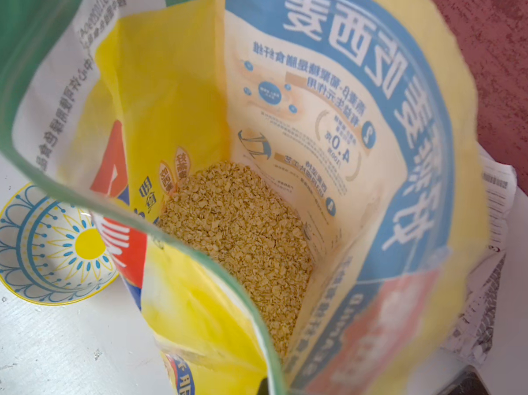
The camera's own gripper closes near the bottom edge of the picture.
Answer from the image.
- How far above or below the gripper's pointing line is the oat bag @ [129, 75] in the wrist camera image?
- 8.4 cm up
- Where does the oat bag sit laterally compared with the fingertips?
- 7.1 cm left
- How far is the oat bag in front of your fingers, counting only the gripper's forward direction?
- ~9.3 cm
